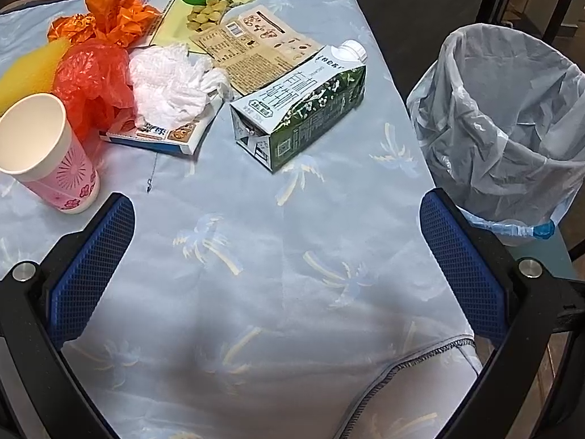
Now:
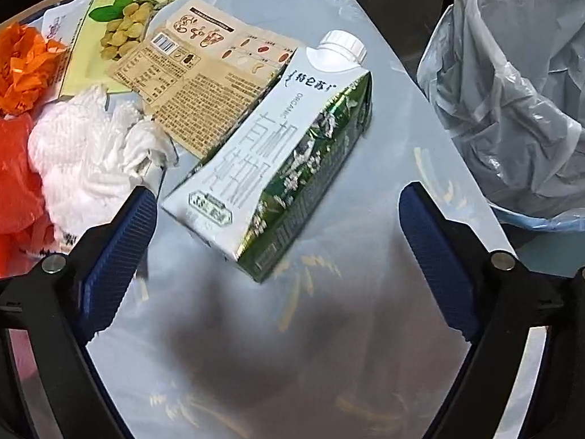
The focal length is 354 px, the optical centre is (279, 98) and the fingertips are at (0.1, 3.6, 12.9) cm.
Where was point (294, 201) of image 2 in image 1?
[307, 118]
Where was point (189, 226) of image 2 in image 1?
[245, 117]
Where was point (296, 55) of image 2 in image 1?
[324, 49]
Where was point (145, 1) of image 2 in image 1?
out of view
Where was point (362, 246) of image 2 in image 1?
[342, 169]
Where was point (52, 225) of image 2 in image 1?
[134, 118]
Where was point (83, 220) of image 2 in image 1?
[162, 118]
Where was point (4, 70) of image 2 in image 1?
[110, 15]
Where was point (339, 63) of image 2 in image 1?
[349, 57]
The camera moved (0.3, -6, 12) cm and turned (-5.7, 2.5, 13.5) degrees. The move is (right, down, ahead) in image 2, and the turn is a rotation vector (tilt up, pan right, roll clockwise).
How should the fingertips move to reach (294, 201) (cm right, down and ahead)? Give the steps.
In image 1: (307, 118)
Lens distortion: small
With the camera's turn undone = (307, 118) rotated by (5.7, -2.5, -13.5) degrees = (291, 78)
Parallax in y = 78 - 201 = -123 px
Pixels from centre = 78 - 98 = -20 px
Depth = (focal length × move down - pixels from centre × move ahead) / parallax = (354 × (-6) - (-20) × 12) / (-123) = (-2124 - (-240)) / (-123) = -1884 / (-123) = 15.3 cm
Right of the camera ≈ 0.7 cm
Down from the camera ≈ 4.6 cm
Offset = (right, down, depth) - fingertips = (0.7, 4.6, 15.3) - (0.1, 3.6, 12.9) = (0.6, 1.0, 2.4) cm
Would the fingertips close on that exact spot? no
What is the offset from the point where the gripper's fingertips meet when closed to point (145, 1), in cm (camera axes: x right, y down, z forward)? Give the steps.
In image 1: out of view, so can't triangulate
Depth ≈ 31.6 cm
Right of the camera ≈ -13.0 cm
Down from the camera ≈ -9.5 cm
Offset = (right, down, depth) - fingertips = (-13.0, -9.5, 31.6) - (0.1, 3.6, 12.9) = (-13.1, -13.1, 18.7) cm
Would the fingertips close on that exact spot? no
